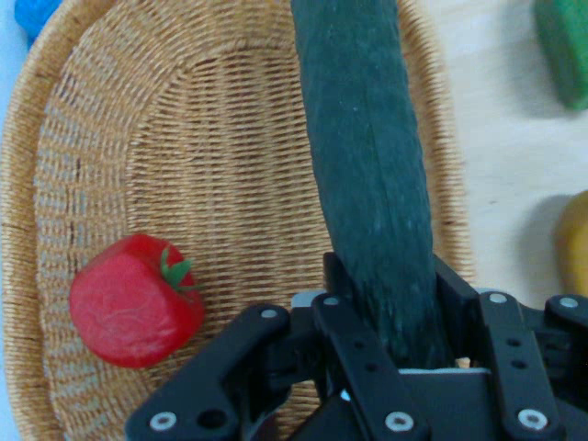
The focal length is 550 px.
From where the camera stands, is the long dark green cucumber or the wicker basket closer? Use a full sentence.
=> Measured from the camera, the closer of the long dark green cucumber and the wicker basket is the long dark green cucumber.
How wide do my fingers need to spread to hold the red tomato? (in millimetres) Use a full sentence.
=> To fit around the red tomato, the fingers should spread 73 mm.
